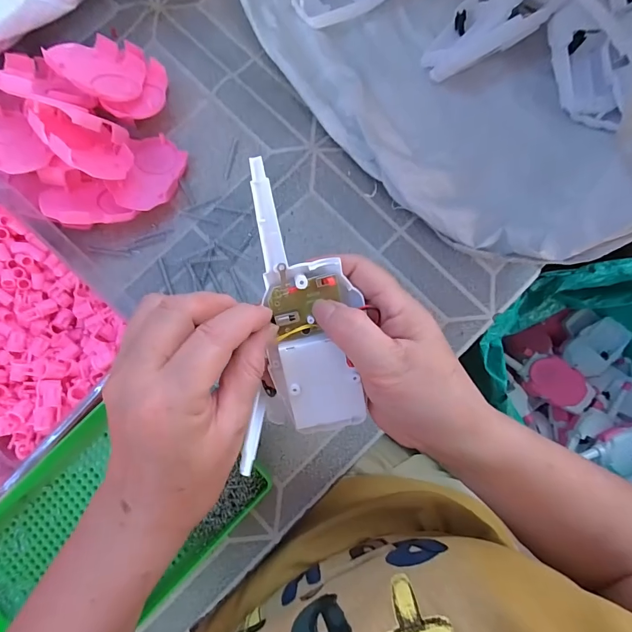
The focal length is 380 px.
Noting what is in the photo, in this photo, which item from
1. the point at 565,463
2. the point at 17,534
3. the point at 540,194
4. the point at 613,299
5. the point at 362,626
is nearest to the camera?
the point at 362,626

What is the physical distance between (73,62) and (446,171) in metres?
0.363

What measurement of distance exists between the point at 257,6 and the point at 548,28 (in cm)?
27.6

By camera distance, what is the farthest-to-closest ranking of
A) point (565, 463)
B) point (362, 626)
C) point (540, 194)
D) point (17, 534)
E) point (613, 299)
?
point (613, 299) > point (540, 194) > point (17, 534) > point (565, 463) > point (362, 626)

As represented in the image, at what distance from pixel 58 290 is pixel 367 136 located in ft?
1.017

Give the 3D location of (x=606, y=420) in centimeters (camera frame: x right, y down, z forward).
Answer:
(43.7, 16.1, 59.6)

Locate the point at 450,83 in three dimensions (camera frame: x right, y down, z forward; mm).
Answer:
(135, -233, 413)

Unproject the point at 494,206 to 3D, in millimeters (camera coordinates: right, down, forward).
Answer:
(164, -100, 373)

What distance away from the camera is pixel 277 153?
1.278 feet

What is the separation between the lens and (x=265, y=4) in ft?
1.310

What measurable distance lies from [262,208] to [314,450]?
21.8cm

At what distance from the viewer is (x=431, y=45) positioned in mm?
417

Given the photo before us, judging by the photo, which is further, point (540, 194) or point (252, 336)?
point (540, 194)

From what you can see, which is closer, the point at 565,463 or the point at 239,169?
the point at 565,463

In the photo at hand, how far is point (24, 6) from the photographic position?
0.335 meters

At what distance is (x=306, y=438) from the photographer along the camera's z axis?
334mm

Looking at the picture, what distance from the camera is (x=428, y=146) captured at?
392 mm

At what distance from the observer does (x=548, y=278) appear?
46.9 centimetres

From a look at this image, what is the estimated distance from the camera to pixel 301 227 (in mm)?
377

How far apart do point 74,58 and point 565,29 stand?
1.475ft

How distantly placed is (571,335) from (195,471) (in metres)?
0.697

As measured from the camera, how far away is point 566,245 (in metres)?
0.315
